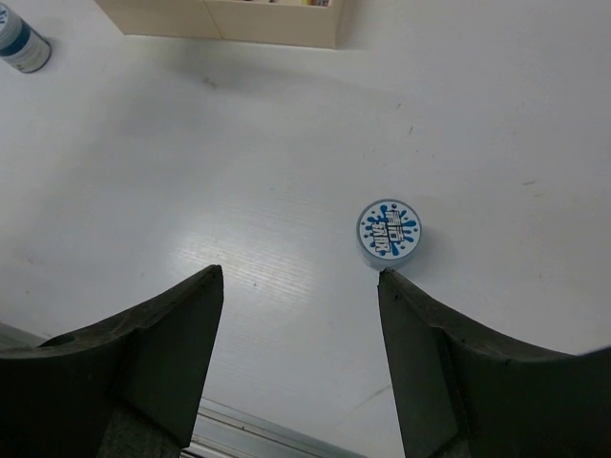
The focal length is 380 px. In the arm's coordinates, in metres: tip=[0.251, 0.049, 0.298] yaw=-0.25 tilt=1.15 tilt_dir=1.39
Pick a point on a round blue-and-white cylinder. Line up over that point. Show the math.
Round blue-and-white cylinder: at (389, 228)
Where the gripper would land: (348, 312)
Gap right in the image ≈ 0.047 m
Gap up in the image ≈ 0.076 m
Image right, in the arm's axes = (cos(yaw), sin(yaw)) = (cos(-0.25), sin(-0.25)) = (0.969, -0.247)
Image up, in the arm's axes = (-sin(yaw), cos(yaw)) = (0.247, 0.969)
Move = gap right × image right + gap up × image up = 0.047 × (0.969, -0.247) + 0.076 × (0.247, 0.969) = (0.064, 0.062) m
Goal = tip + move = (0.251, 0.049) + (0.064, 0.062) = (0.315, 0.111) m
Length of the move = √(0.064² + 0.062²) = 0.089 m
Lined up before the move (within 0.02 m)? 0.089 ≥ 0.02, so no
